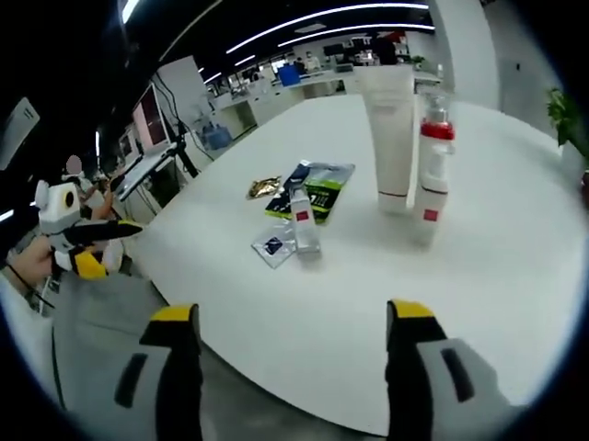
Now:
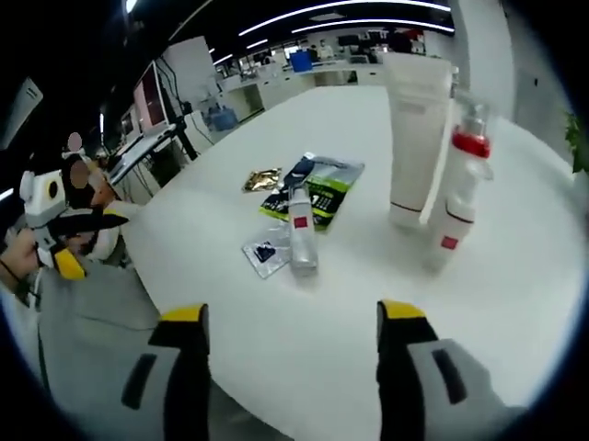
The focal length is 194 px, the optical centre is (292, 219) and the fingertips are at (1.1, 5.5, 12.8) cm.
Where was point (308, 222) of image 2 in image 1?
[309, 215]
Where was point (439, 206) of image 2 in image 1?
[419, 188]
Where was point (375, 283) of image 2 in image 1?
[373, 261]
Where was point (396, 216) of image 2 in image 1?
[385, 205]
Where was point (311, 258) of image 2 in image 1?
[314, 243]
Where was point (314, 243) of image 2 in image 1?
[315, 232]
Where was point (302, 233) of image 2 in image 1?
[304, 225]
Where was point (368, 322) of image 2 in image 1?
[374, 303]
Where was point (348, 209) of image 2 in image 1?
[343, 204]
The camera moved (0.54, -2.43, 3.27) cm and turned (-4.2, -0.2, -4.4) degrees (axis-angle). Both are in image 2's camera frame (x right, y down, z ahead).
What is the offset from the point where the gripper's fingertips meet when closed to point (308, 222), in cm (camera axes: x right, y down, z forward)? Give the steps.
Same point in image 1: (309, 215)
Lens distortion: small
Corrected for the turn = (309, 215) rotated by (4.2, 0.2, 4.4) degrees = (311, 202)
Shift in y = 202 - 222 = -20 px
Pixels from centre = 202 - 219 = -17 px
Depth = (focal length × move down - pixels from centre × move ahead) / shift = (194 × (-2.43) - (-17) × 3.27) / (-20) = (-471.42 - (-55.59)) / (-20) = -415.83 / (-20) = 20.8 cm
Right of the camera = (x - centre x) × depth / focal length = (308 - 292) × 20.8 / 194 = 1.7 cm
Down from the camera = (y - centre y) × depth / focal length = (222 - 219) × 20.8 / 194 = 0.3 cm
From the fingertips = (right, down, depth) - fingertips = (1.7, 0.3, 20.8) - (1.1, 5.5, 12.8) = (0.6, -5.2, 8.0) cm
Between the fingers? no
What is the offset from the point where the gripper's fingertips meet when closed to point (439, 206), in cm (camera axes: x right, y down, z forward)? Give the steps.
Same point in image 1: (419, 188)
Lens distortion: large, but it mostly cancels out here
Corrected for the turn = (419, 188) rotated by (4.2, 0.2, 4.4) degrees = (424, 183)
Shift in y = 183 - 206 = -23 px
Pixels from centre = 183 - 219 = -36 px
Depth = (focal length × move down - pixels from centre × move ahead) / shift = (194 × (-2.43) - (-36) × 3.27) / (-23) = (-471.42 - (-117.72)) / (-23) = -353.7 / (-23) = 15.4 cm
Right of the camera ≈ 14.9 cm
Down from the camera ≈ -1.3 cm
From the fingertips = (right, down, depth) - fingertips = (14.9, -1.3, 15.4) - (1.1, 5.5, 12.8) = (13.8, -6.8, 2.6) cm
Between the fingers? no
